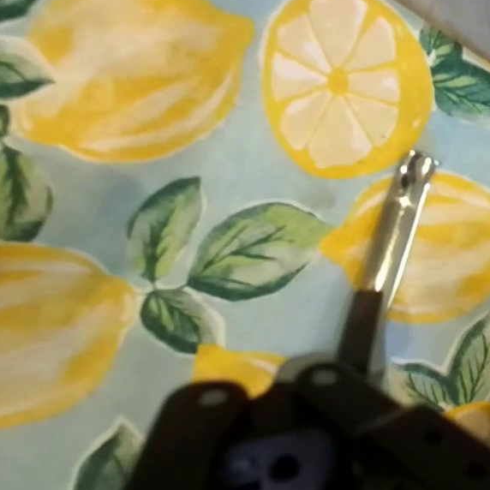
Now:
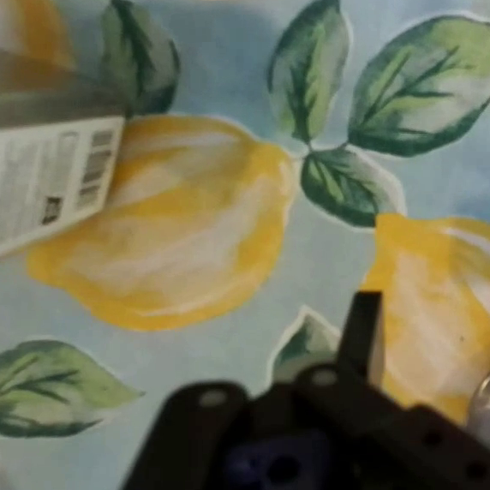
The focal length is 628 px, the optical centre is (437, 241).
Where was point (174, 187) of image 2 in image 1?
[21, 304]
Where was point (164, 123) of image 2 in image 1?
[25, 250]
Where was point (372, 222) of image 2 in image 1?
[194, 349]
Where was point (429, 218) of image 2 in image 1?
[242, 351]
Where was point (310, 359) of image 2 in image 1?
[116, 463]
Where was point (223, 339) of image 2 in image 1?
[35, 442]
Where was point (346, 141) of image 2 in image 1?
[185, 284]
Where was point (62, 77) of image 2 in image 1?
out of view
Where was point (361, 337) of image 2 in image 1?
on the gripper
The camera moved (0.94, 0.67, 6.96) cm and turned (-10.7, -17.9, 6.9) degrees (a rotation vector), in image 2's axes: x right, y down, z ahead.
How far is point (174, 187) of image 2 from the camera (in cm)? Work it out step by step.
Same point in image 1: (21, 304)
Lens distortion: small
Corrected for the turn = (21, 304) rotated by (10.7, 17.9, -6.9) degrees = (265, 217)
Disparity in x = 265 - 174 = 91 px
Pixels from centre = 265 - 437 = -172 px
Depth = (focal length · move right - pixels from centre · move ahead) / disparity = (628 · 0.94 - (-172) · 6.96) / 91 = (590.32 - (-1197.12)) / 91 = 1787.44 / 91 = 19.6 cm
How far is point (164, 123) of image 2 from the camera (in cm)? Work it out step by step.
Same point in image 1: (25, 250)
Lens distortion: small
Corrected for the turn = (25, 250) rotated by (10.7, 17.9, -6.9) degrees = (259, 170)
Disparity in x = 259 - 164 = 95 px
Pixels from centre = 259 - 437 = -178 px
Depth = (focal length · move right - pixels from centre · move ahead) / disparity = (628 · 0.94 - (-178) · 6.96) / 95 = (590.32 - (-1238.88)) / 95 = 1829.2 / 95 = 19.3 cm
